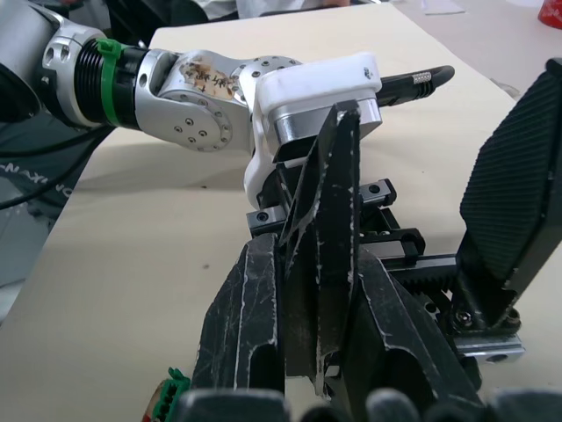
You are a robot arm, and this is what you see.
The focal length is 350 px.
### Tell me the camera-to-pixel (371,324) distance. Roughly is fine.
~6 centimeters

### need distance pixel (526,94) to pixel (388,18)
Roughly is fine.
~52 centimeters

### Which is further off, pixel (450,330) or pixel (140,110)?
Pixel (140,110)

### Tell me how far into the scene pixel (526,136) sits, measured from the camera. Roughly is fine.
~7 centimeters

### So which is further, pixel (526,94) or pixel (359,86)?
Pixel (359,86)

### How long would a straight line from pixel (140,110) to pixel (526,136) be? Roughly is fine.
~21 centimeters

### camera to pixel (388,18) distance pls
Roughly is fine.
~51 centimeters

